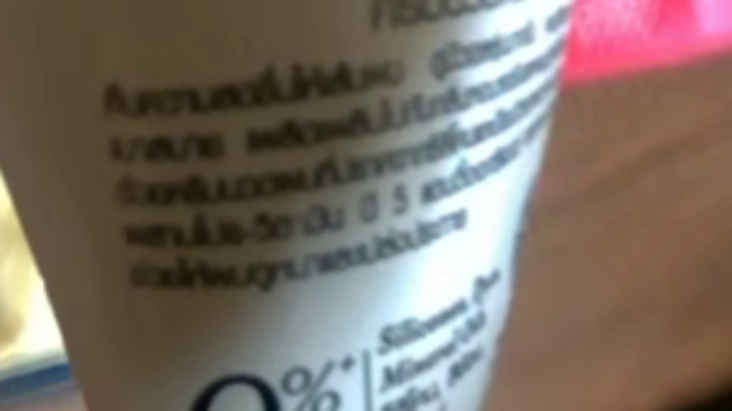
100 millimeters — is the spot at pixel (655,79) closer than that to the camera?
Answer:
No
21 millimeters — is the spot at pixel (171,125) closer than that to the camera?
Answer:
No
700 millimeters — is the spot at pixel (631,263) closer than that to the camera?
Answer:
Yes
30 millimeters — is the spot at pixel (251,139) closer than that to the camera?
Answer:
No
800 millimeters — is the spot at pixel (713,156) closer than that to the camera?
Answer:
Yes
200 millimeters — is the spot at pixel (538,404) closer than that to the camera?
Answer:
No
